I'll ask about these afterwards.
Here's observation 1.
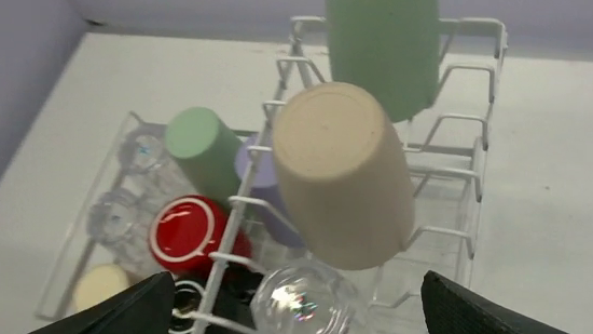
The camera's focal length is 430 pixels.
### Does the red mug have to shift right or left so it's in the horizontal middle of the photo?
right

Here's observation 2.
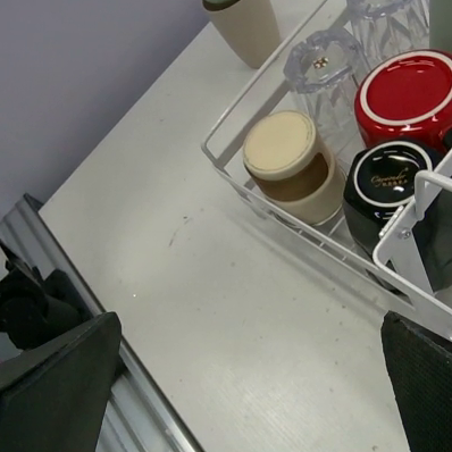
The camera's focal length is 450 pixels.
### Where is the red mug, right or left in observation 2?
right

